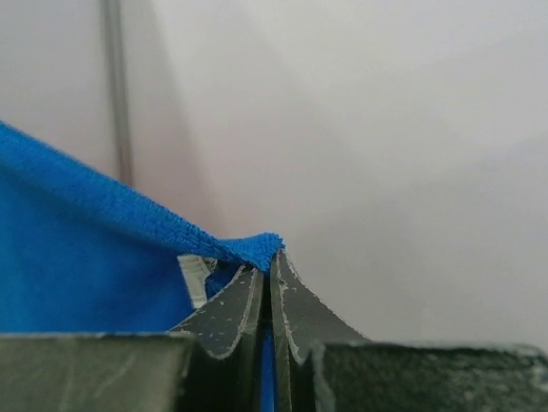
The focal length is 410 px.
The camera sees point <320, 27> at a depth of 0.68 m.
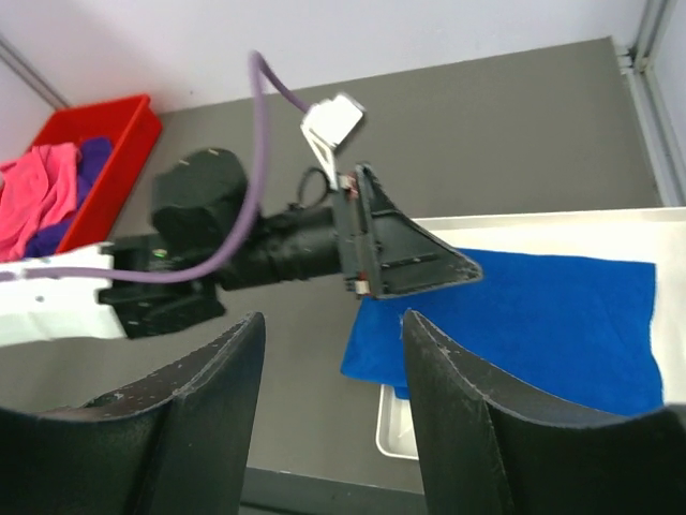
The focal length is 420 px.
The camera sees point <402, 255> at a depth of 0.32 m.
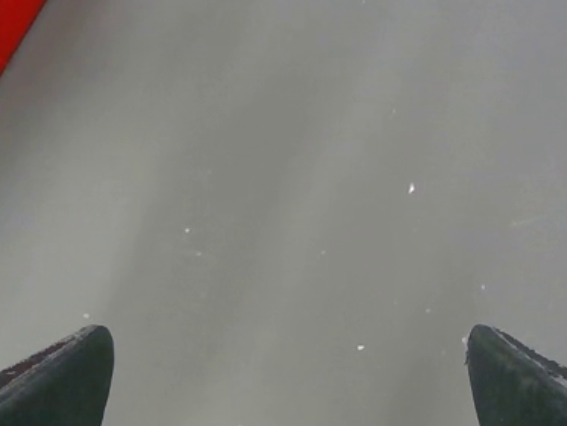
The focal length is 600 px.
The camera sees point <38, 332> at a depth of 0.42 m.
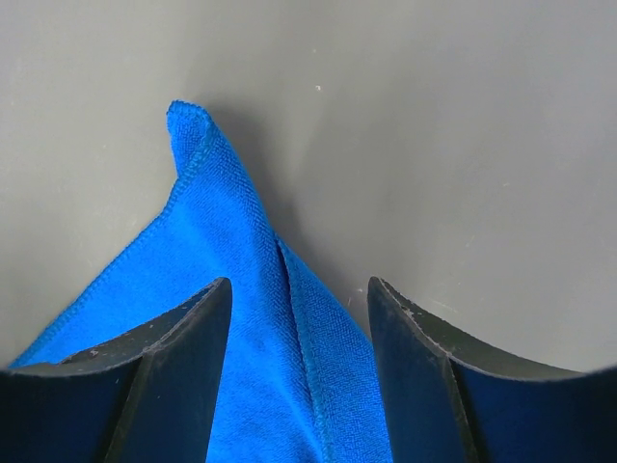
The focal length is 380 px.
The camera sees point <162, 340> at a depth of 0.09 m.
